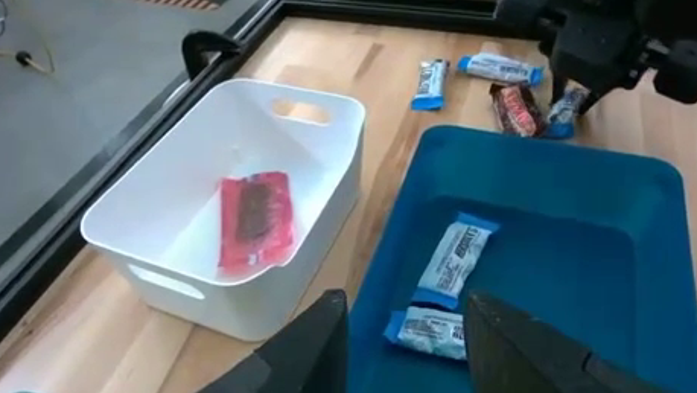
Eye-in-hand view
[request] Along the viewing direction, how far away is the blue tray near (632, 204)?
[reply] 14.5 inches.
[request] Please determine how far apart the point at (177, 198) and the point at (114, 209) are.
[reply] 2.4 inches.
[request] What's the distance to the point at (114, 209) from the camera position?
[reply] 13.5 inches.
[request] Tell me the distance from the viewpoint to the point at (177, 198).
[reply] 15.7 inches.
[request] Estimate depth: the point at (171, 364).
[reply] 13.1 inches.
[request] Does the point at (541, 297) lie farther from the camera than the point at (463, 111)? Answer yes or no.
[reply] No.
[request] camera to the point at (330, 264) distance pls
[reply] 15.2 inches.
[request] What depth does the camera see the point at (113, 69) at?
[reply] 94.6 inches.
